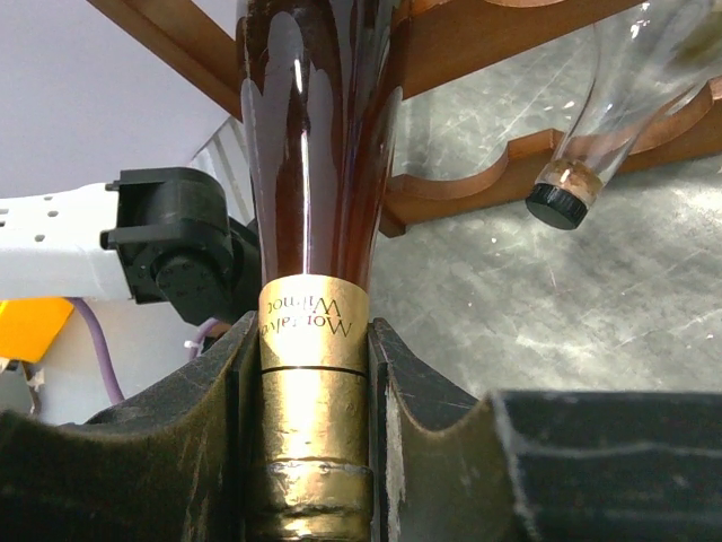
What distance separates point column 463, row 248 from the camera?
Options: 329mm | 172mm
329mm
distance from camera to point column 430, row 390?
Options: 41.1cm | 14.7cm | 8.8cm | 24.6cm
8.8cm
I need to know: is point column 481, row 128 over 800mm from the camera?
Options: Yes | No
No
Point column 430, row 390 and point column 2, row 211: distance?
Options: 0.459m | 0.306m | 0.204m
0.306m
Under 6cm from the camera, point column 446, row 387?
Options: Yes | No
No
